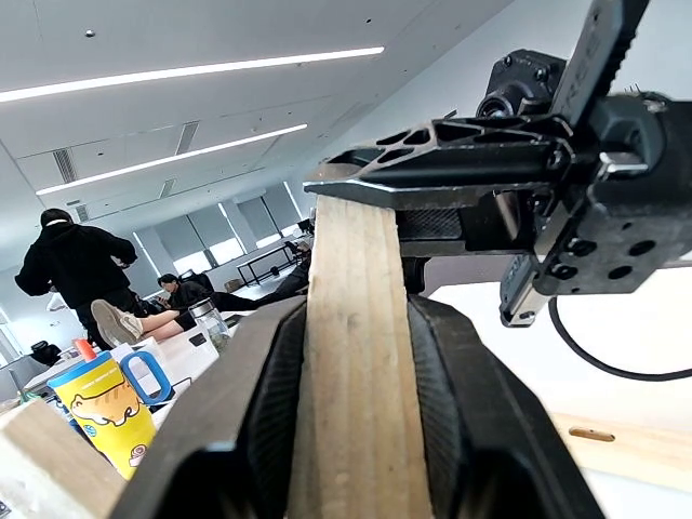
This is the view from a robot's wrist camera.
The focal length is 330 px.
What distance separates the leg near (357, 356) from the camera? Around 3.3 inches
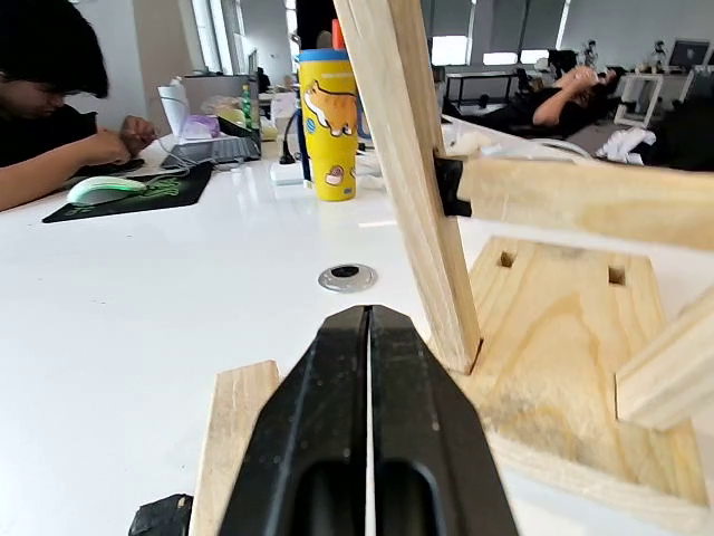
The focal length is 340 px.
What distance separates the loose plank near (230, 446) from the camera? Around 6.5 inches
